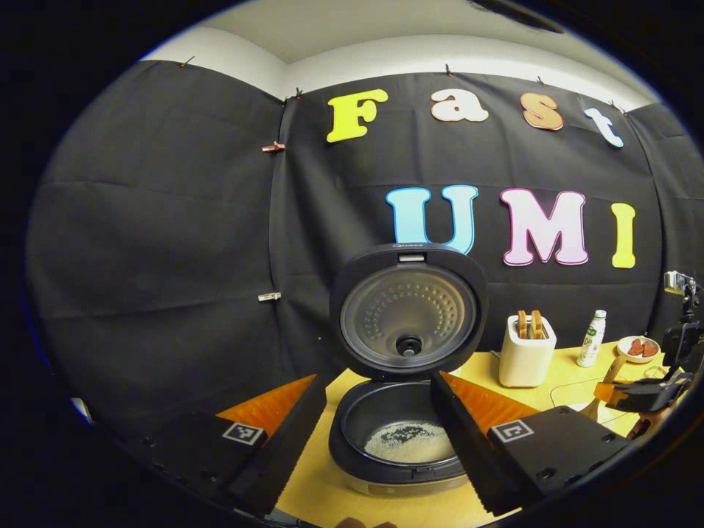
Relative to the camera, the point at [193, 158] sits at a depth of 24 in.
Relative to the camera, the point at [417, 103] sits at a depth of 29 in.
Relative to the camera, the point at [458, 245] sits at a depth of 30 in.
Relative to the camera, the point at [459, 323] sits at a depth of 13 in.
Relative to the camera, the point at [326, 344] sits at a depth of 39 in.
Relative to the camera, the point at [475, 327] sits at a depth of 13 in.
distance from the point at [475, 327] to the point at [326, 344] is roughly 31 in
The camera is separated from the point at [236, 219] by 32 in.
